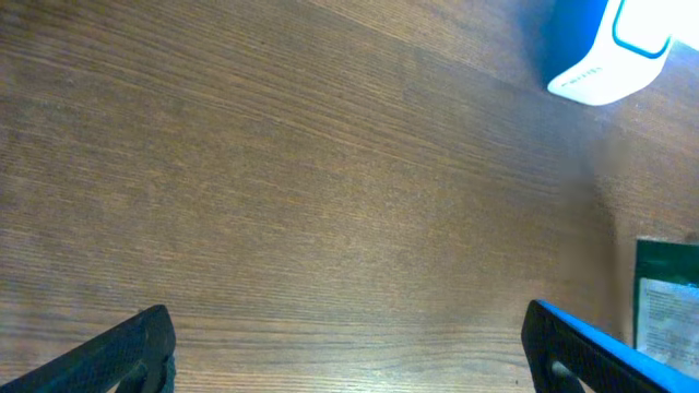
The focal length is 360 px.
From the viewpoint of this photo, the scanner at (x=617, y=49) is 30.9 cm away.
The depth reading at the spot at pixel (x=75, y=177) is 22.0 cm.
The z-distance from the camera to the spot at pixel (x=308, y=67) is 27.8 cm.
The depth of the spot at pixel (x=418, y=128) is 30.8 cm.
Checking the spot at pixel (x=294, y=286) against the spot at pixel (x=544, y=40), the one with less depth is the spot at pixel (x=294, y=286).
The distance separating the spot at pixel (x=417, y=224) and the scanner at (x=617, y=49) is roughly 23.5 cm.
